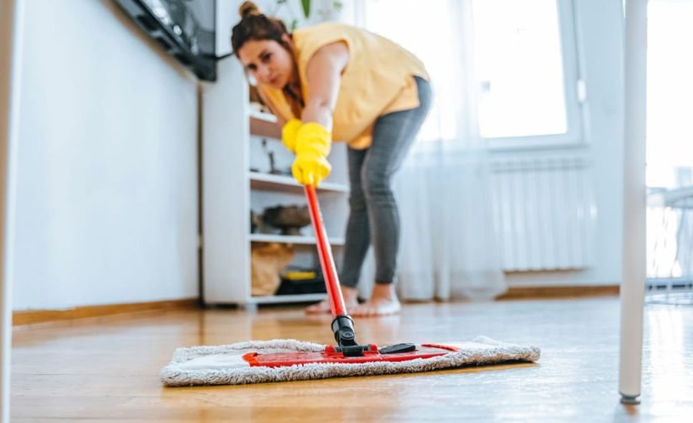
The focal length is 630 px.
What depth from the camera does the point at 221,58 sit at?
2569 mm

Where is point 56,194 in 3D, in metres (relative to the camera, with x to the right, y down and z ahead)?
(-0.70, -0.04, 1.52)

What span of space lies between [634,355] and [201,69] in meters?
2.21

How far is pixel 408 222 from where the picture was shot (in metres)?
2.82

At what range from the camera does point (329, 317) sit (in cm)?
165

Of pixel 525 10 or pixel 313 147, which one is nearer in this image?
pixel 313 147

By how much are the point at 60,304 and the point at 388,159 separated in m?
0.95

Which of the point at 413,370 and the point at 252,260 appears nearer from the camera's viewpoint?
the point at 413,370

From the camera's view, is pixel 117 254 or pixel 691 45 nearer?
pixel 117 254

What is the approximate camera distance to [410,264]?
9.14 feet

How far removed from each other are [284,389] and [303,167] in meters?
0.72

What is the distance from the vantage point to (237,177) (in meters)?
2.47

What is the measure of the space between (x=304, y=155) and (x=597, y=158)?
2091 millimetres

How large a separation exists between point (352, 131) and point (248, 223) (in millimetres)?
774

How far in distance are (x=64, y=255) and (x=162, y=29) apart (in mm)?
819

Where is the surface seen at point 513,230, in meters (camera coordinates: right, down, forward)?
(0.76, 0.08, 2.88)

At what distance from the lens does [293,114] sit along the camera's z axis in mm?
1867

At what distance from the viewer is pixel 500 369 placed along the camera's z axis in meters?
0.63

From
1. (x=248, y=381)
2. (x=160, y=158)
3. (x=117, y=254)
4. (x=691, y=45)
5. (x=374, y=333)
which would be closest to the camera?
(x=248, y=381)

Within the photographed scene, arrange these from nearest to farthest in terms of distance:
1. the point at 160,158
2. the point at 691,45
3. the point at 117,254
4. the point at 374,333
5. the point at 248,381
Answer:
the point at 248,381
the point at 374,333
the point at 117,254
the point at 160,158
the point at 691,45

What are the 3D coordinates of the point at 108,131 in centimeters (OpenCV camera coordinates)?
(-68, -23, 180)

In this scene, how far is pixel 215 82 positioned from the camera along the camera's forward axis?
256 centimetres

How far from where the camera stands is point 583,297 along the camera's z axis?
102 inches
